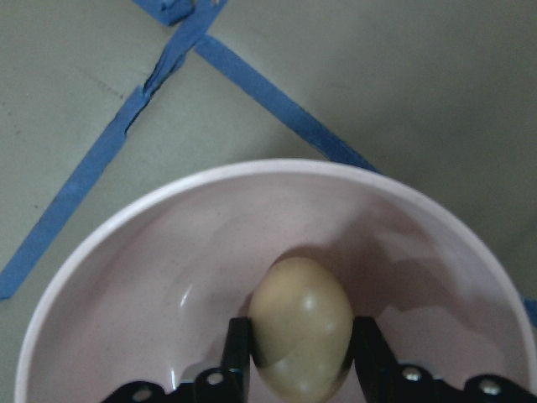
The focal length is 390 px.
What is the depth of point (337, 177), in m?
0.11
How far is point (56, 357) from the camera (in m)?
0.12
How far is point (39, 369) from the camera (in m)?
0.11
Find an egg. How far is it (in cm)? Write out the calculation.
Location: (300, 315)
Edges: (252, 329), (351, 329)
Size in pixels = 351 - 252 = 99 px
Real size: about 3.6 cm
Depth = focal length * real size / size in pixels = 390 * 3.6 / 99 = 14.2 cm
